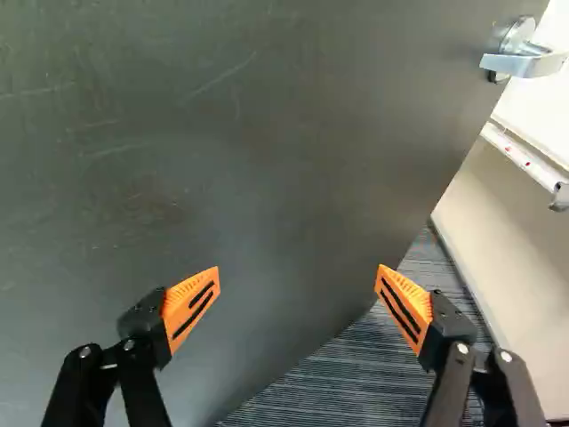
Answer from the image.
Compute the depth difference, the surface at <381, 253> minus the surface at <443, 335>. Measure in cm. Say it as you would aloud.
Forty-nine centimetres
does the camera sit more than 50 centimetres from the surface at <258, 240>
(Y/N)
N
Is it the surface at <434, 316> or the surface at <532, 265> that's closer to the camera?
The surface at <434, 316>
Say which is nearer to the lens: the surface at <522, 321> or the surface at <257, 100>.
The surface at <257, 100>
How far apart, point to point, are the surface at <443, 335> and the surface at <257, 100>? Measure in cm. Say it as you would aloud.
Twenty centimetres
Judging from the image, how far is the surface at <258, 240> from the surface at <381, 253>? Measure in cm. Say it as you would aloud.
Forty-four centimetres
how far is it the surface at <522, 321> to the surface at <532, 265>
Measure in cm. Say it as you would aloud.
Twenty-three centimetres
